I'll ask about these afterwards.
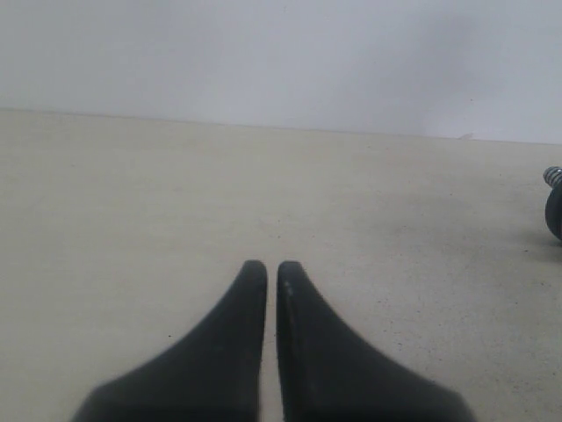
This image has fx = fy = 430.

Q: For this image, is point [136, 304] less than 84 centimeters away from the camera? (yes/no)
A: Yes
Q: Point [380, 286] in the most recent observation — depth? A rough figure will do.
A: 40 centimeters
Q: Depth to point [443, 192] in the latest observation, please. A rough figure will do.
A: 56 centimeters
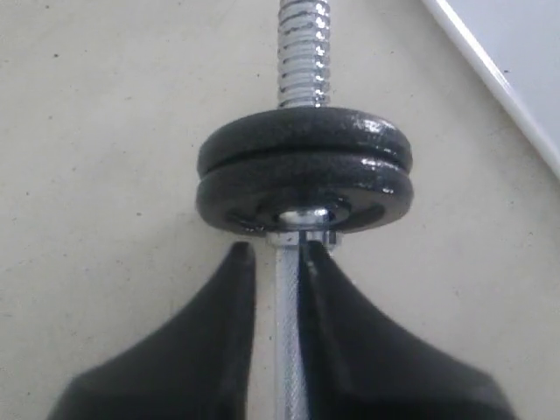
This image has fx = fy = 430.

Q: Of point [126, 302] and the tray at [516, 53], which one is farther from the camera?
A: The tray at [516, 53]
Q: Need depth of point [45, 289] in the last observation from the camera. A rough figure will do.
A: 21 centimeters
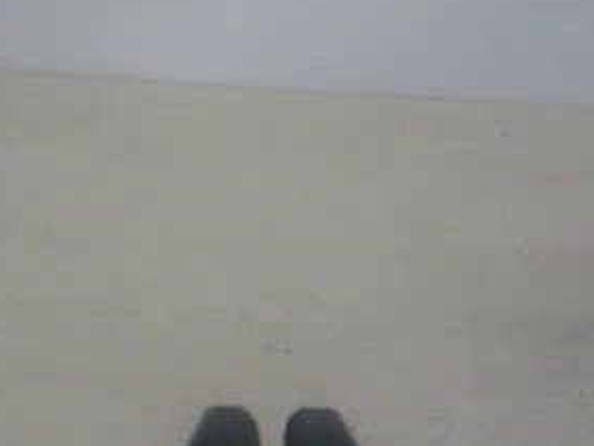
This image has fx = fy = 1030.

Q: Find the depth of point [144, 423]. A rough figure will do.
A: 40 centimeters
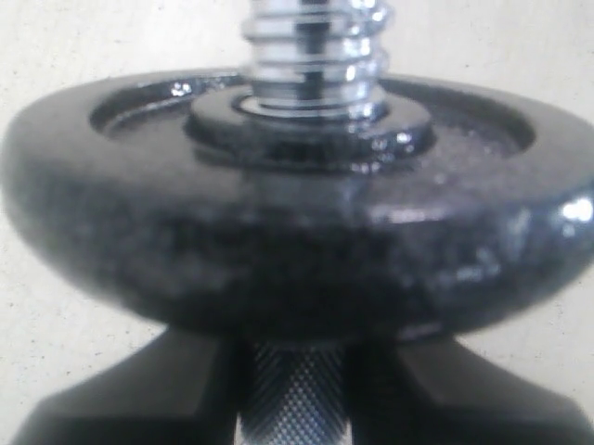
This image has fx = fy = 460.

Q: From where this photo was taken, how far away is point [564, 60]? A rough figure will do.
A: 21 centimeters
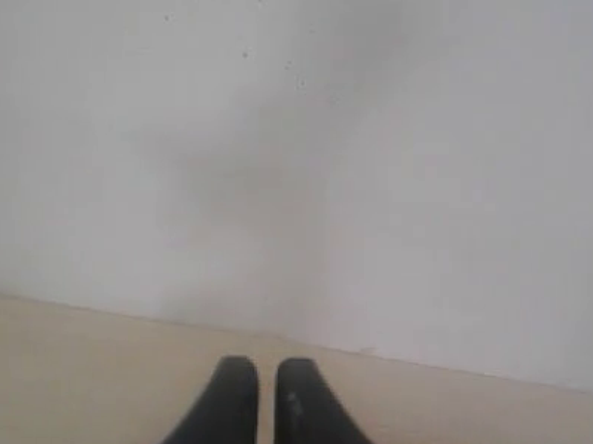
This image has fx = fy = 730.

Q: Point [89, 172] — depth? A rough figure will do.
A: 69 centimeters
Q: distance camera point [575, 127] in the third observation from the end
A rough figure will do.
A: 68 centimeters
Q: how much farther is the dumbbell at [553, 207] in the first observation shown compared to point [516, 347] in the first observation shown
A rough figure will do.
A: 12 centimeters
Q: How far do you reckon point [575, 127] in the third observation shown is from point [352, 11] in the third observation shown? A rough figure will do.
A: 17 centimeters
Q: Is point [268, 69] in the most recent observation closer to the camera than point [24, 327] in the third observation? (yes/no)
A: No
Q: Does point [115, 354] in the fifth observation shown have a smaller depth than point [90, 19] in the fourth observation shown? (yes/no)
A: No
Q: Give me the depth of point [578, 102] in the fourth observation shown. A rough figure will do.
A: 21 centimeters
